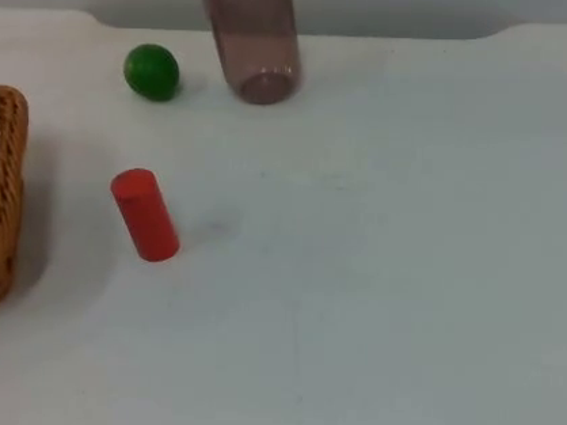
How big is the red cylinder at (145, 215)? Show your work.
Real size ≈ 6.5 cm
Endpoints: (128, 170), (162, 260)
Size in the image = √((162 − 128)² + (260 − 170)²) = 96 px
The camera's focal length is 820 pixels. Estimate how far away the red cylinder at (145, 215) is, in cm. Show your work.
Distance = focal length × real size ÷ size in the image = 820 × 6.5 ÷ 96 = 55.5 cm
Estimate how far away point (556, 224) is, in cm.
56.3
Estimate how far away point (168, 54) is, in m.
0.69
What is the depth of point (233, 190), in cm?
61.4
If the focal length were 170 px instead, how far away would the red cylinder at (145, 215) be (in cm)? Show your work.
Distance = focal length × real size ÷ size in the image = 170 × 6.5 ÷ 96 = 11.5 cm
